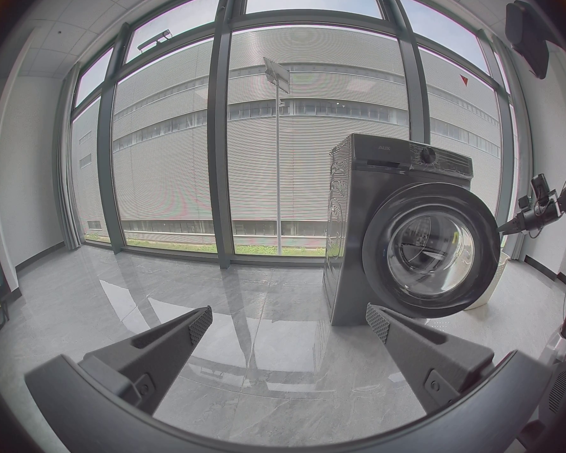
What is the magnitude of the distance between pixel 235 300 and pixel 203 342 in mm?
320

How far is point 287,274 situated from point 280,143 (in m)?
0.941

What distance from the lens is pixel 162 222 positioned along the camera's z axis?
1344mm

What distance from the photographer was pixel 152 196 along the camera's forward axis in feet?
4.183

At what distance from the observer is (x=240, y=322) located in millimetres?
748

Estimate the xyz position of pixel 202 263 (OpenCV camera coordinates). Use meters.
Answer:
(-0.684, 0.314, 1.309)

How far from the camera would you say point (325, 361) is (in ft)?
1.768

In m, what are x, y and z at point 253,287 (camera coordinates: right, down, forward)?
(-0.196, 0.396, 1.034)

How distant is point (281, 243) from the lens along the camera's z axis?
1.290 metres

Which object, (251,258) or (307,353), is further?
(251,258)

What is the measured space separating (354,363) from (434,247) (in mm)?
588

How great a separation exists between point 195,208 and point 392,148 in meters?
1.371

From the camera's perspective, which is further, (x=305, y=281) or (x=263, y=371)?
(x=305, y=281)

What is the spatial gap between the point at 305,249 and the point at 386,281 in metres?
0.734

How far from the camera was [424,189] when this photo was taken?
1.566 feet

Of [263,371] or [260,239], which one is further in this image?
[260,239]

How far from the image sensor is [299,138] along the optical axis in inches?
41.90

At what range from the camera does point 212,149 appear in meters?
0.982

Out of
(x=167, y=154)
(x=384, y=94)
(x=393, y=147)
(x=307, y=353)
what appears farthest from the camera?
(x=167, y=154)

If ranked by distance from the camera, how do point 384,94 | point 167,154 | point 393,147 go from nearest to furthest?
point 393,147 < point 384,94 < point 167,154

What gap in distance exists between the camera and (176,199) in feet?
4.152

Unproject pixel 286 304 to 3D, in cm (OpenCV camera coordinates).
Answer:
(2.0, 44.0, 87.4)

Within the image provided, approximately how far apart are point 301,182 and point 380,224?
723 millimetres
